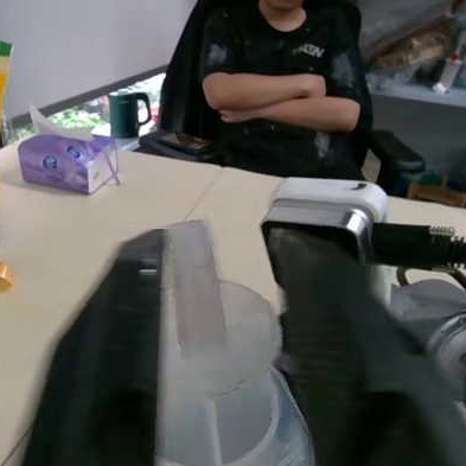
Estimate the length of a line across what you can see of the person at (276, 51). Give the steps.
Actual size ≈ 40.4 cm
Edge pixels: (202, 51), (359, 51)
Size in the image = 359 - 202 = 157 px
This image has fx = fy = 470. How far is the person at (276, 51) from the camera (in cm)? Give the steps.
Depth = focal length × actual size / size in the image = 470 × 40.4 / 157 = 120.9 cm
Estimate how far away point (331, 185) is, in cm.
18.8
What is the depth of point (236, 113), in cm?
116.8
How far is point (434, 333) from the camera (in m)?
0.247
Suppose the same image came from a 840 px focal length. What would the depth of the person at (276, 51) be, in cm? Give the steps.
Depth = focal length × actual size / size in the image = 840 × 40.4 / 157 = 216.2 cm
